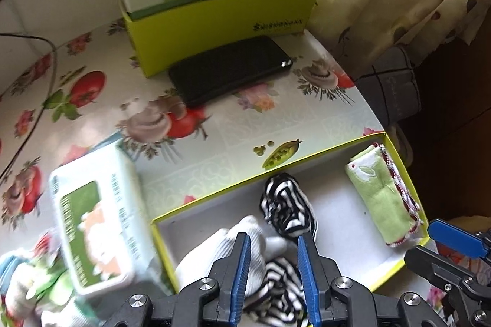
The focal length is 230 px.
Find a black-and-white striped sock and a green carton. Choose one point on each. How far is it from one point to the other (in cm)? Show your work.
Black-and-white striped sock: at (286, 207), depth ≈ 21.4 cm
Green carton: at (214, 7), depth ≈ 20.8 cm
Gap in the image plane ≈ 24.6 cm
Depth gap = 21.4 - 20.8 = 0.6 cm
Straight-line distance = √(gap in the image plane² + depth gap²) = √(24.6² + 0.6²) = 24.6 cm
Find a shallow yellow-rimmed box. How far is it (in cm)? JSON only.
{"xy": [322, 155], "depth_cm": 24.0}
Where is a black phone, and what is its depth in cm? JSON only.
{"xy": [229, 70], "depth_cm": 26.9}
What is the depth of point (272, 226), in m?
0.210
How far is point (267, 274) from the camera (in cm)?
19.2
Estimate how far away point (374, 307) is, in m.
0.064
